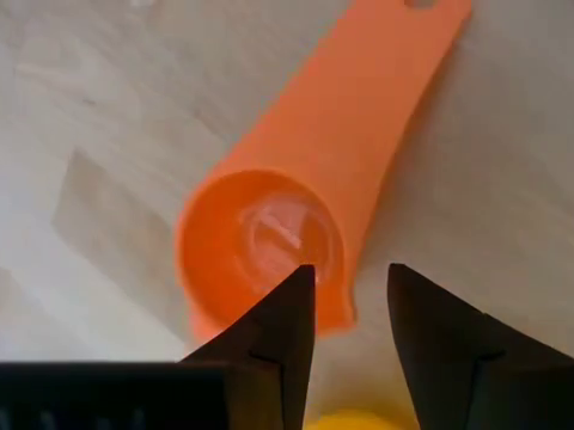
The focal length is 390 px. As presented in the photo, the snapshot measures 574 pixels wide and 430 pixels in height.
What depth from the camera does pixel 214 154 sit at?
156 millimetres

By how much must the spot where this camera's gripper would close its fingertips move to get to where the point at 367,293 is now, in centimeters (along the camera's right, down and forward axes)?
(1.0, 0.8, 3.1)

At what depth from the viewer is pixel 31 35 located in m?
0.185

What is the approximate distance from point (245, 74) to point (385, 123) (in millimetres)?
58

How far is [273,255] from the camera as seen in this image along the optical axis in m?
0.140

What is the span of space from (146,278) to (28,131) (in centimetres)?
9.4

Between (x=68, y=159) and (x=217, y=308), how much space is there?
0.379 ft

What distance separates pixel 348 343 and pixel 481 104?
96 millimetres

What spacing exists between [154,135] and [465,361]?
146mm

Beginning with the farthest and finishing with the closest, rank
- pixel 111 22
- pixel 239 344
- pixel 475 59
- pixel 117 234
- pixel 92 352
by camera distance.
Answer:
pixel 92 352 → pixel 117 234 → pixel 111 22 → pixel 475 59 → pixel 239 344

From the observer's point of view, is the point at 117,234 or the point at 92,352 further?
the point at 92,352

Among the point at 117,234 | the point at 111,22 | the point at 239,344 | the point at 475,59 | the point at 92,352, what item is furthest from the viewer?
the point at 92,352

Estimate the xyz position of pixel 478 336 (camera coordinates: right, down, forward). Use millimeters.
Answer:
(32, 21, 62)

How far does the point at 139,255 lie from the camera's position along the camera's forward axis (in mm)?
184

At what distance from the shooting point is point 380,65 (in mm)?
114

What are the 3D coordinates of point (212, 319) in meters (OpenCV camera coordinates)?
(-0.024, 0.034, 0.126)

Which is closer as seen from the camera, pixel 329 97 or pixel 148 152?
pixel 329 97

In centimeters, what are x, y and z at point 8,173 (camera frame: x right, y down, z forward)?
(-14.2, -2.1, 21.1)

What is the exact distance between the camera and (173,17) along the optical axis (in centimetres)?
15.1

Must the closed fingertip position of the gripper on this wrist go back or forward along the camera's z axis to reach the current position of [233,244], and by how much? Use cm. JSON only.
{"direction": "forward", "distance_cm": 3.2}

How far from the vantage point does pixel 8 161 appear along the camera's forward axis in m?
0.209

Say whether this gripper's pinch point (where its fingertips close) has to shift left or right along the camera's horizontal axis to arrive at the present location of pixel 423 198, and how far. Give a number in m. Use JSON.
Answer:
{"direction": "right", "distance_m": 0.025}

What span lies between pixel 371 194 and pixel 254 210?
0.142 feet

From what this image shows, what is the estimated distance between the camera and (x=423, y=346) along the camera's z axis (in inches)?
3.14

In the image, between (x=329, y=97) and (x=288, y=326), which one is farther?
(x=329, y=97)

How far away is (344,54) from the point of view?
11.6 centimetres

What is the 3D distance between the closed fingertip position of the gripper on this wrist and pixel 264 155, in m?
0.047
